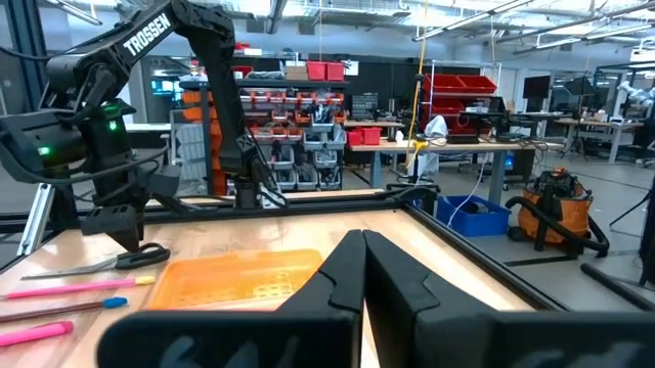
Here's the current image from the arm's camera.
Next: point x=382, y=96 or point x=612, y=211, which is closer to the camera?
Point x=612, y=211.

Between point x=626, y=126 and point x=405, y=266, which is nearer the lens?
Point x=405, y=266.

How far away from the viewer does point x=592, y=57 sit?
4.89 meters.

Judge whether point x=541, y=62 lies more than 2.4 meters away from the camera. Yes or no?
Yes.

